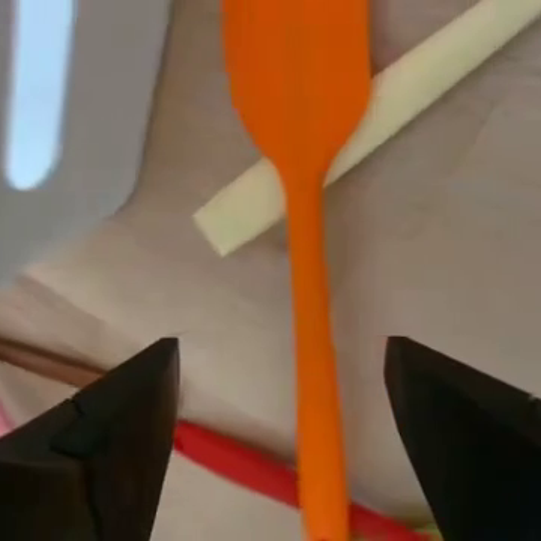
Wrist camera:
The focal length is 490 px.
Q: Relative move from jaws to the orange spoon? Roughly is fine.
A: right: 1 centimetre, then up: 7 centimetres, then forward: 5 centimetres
